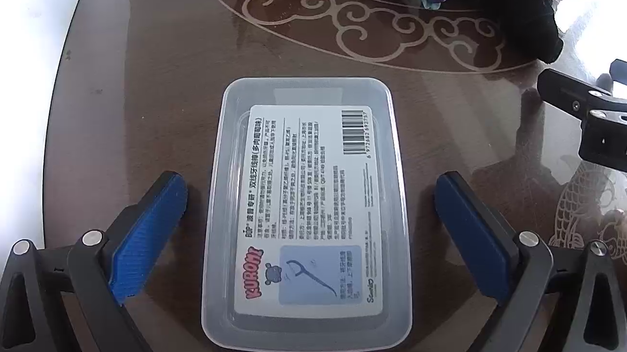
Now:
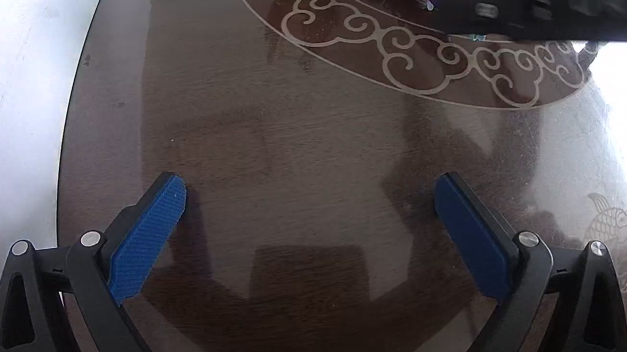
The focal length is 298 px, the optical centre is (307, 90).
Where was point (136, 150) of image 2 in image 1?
[112, 129]
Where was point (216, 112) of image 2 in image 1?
[182, 89]
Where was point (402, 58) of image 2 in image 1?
[356, 29]
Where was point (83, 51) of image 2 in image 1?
[65, 46]
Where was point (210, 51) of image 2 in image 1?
[178, 36]
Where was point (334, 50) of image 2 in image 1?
[290, 27]
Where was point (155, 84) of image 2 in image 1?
[129, 69]
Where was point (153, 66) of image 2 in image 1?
[127, 54]
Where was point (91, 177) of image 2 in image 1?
[73, 158]
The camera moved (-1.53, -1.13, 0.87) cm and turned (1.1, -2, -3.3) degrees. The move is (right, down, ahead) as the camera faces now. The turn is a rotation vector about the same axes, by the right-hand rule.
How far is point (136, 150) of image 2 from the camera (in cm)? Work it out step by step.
Match in image 1: (112, 129)
Lens distortion: too large to triangulate
Depth ~ 12.0 cm
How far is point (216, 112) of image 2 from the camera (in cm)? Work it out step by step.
Match in image 1: (182, 89)
Lens distortion: too large to triangulate
Depth ~ 13.2 cm
